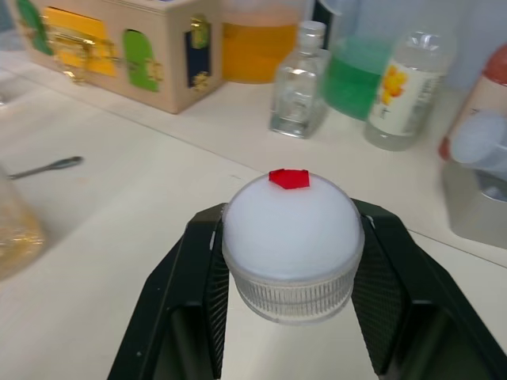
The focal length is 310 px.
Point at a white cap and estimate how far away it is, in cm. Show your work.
Pixel: (295, 241)
Opposite edges: (223, 249), (362, 249)
Size in pixels = 362 - 223 = 139 px
Actual size ~ 3.2 cm
Distance = focal length * actual size / size in pixels = 310 * 3.2 / 139 = 7.1 cm
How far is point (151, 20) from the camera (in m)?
0.349
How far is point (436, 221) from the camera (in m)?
0.303
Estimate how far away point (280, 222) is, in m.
0.074
